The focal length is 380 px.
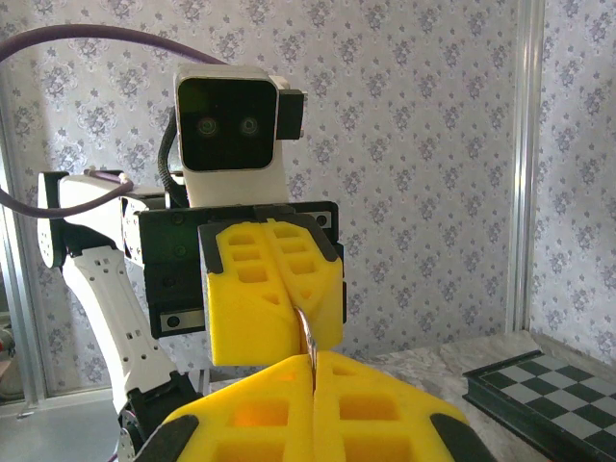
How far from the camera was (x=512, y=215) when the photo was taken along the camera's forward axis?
0.88 metres

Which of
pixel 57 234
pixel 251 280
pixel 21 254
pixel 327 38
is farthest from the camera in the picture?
pixel 327 38

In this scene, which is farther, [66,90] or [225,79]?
[66,90]

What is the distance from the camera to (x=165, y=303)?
0.18 m

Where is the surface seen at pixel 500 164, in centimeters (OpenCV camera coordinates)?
(43.5, -15.4, 85.3)

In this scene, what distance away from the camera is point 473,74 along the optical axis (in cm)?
80.5

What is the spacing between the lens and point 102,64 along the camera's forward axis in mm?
634

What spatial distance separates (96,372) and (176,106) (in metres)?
0.72

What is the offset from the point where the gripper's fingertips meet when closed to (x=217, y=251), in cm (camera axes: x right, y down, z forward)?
(-3.6, -2.8, 4.9)

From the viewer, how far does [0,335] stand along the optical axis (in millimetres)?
853

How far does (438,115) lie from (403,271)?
0.34 m

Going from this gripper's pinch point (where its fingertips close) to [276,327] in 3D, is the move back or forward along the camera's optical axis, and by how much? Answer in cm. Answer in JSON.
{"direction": "forward", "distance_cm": 2.2}

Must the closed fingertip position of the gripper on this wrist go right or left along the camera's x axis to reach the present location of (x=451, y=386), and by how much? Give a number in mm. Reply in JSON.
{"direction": "right", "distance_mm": 248}

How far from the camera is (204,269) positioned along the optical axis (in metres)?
0.14

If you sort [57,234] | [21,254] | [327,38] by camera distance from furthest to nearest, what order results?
1. [327,38]
2. [21,254]
3. [57,234]

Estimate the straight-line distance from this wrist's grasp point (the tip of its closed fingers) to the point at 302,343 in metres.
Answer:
0.02

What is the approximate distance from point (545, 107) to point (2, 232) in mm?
1070

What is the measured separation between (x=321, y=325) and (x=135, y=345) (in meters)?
0.37

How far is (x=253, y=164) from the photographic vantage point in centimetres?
18.1

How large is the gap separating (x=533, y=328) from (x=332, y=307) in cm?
93.6

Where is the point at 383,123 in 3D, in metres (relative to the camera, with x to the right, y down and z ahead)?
(0.152, -0.222, 0.771)

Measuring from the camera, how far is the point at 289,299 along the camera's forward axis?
12.2cm

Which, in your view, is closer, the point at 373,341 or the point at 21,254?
the point at 21,254

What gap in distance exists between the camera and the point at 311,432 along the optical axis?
0.06 metres

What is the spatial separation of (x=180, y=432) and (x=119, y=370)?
1.333ft

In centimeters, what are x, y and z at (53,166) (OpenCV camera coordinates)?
(-43.8, -11.2, 63.7)

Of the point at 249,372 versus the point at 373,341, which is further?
the point at 373,341
